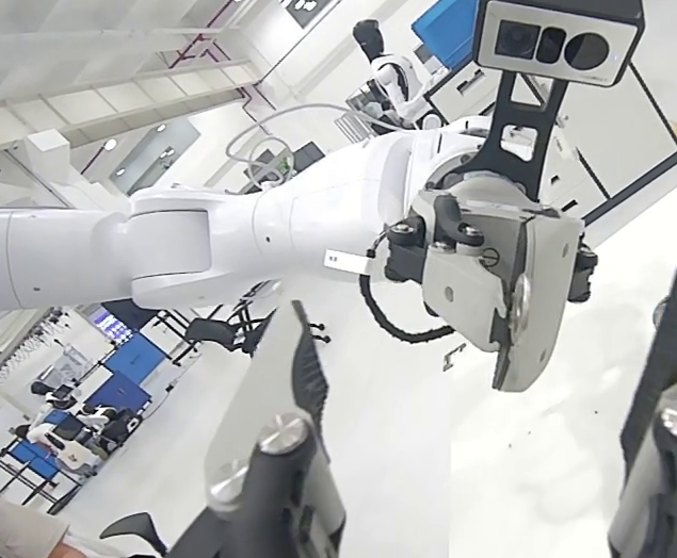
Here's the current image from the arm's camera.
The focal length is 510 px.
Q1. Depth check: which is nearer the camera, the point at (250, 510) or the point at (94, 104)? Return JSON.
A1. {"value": "point at (250, 510)"}

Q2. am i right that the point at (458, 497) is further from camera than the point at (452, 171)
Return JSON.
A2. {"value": true}

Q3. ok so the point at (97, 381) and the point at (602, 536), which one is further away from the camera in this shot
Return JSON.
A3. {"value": "point at (97, 381)"}

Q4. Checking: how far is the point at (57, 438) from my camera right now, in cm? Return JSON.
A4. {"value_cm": 494.2}

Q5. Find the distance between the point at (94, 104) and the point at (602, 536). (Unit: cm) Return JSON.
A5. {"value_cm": 645.1}

